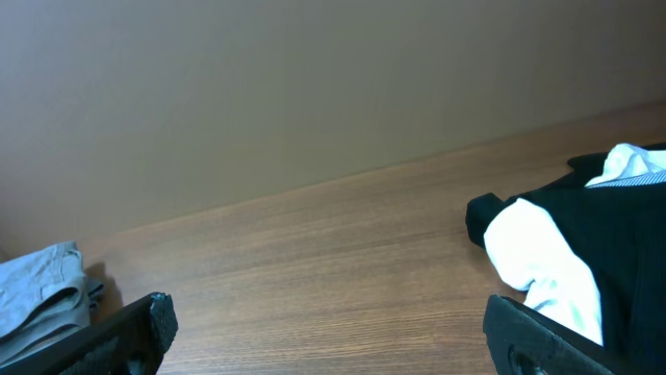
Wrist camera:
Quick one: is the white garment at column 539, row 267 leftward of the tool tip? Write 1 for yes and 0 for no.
0

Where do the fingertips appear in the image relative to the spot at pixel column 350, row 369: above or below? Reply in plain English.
The fingertips appear above the spot at pixel column 350, row 369 in the image.

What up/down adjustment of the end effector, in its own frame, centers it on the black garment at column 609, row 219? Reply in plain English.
The up/down offset of the black garment at column 609, row 219 from the tool axis, in gripper coordinates, is 4 in down.

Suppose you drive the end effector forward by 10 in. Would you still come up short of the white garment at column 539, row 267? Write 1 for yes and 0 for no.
0

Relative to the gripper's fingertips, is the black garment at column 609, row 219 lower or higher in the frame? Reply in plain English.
The black garment at column 609, row 219 is higher in the frame.

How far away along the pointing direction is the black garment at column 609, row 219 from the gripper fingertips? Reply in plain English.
The remaining forward travel before the fingers are even with the black garment at column 609, row 219 is 8 in.

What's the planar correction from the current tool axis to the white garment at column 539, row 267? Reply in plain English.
Aligning the claw with the white garment at column 539, row 267 in gripper coordinates takes 7 in to the right and 4 in down.

